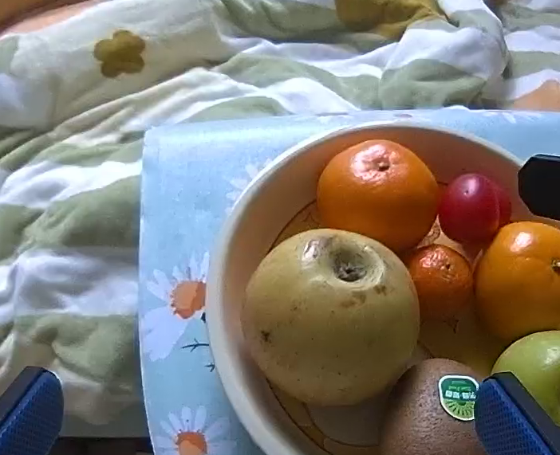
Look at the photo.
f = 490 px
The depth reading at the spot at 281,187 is 9.5 in.
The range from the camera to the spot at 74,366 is 15.3 in.
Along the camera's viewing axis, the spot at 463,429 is 6.4 in out.
